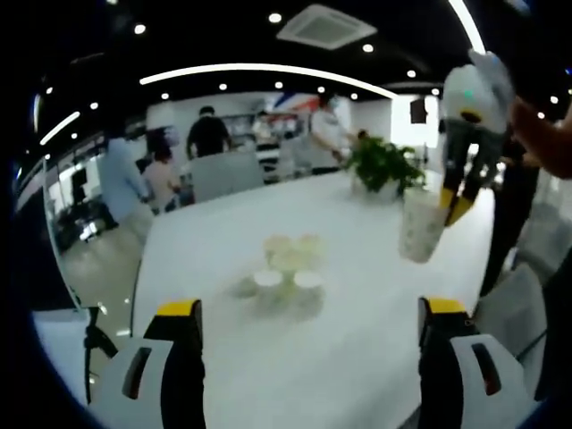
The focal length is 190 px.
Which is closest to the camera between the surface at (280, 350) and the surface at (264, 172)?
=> the surface at (280, 350)
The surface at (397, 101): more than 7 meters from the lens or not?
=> nope
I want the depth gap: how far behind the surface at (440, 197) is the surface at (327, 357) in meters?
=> 0.06 meters
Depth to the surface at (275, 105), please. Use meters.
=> 4.69 meters
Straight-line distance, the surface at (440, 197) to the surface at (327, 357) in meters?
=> 0.29 meters
